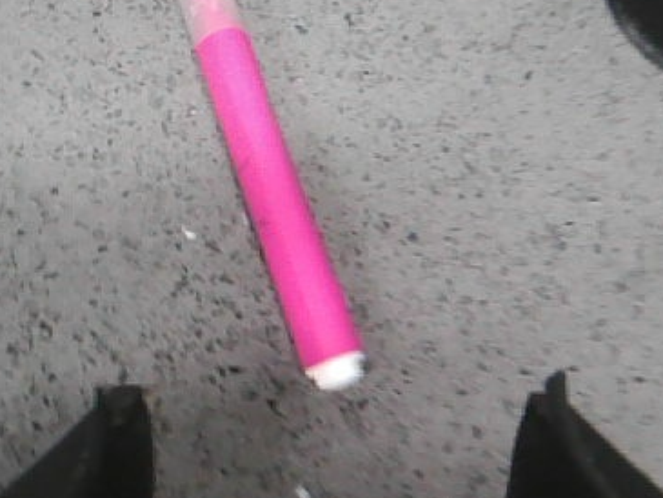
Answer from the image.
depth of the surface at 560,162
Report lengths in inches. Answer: roughly 10.3 in
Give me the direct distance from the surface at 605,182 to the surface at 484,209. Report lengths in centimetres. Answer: roughly 4.0 cm
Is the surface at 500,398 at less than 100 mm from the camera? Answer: no
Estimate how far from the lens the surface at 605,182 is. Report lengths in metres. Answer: roughly 0.264 m
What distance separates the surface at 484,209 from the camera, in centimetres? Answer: roughly 25.4 cm
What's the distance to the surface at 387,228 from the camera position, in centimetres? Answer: roughly 24.7 cm
